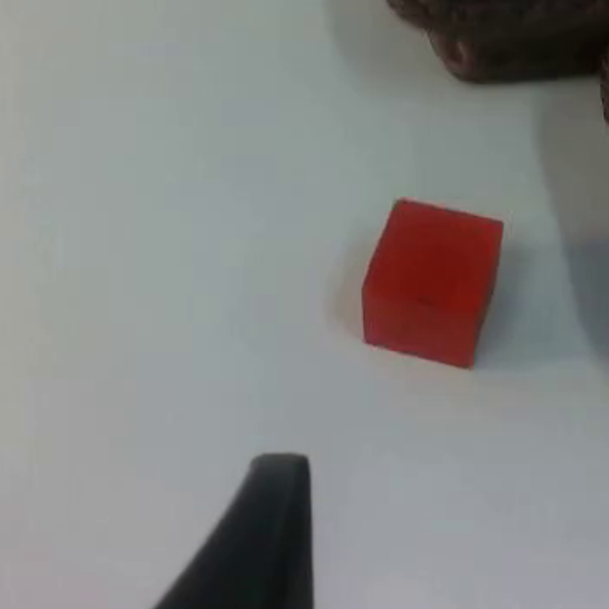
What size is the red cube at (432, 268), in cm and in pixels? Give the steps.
Actual size ≈ 6.3 cm
Edge pixels: (411, 353), (447, 210)
Apparent size = √((447 − 411)² + (353 − 210)²) = 147 px
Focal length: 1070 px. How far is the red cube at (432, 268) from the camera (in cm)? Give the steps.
Distance from the camera = focal length × actual size ÷ apparent size = 1070 × 6.3 ÷ 147 = 45.9 cm
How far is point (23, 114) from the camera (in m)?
0.559
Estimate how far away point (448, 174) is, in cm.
52.2
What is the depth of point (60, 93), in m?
0.566
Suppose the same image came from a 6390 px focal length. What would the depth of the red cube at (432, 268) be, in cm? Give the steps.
Distance from the camera = focal length × actual size ÷ apparent size = 6390 × 6.3 ÷ 147 = 273.9 cm
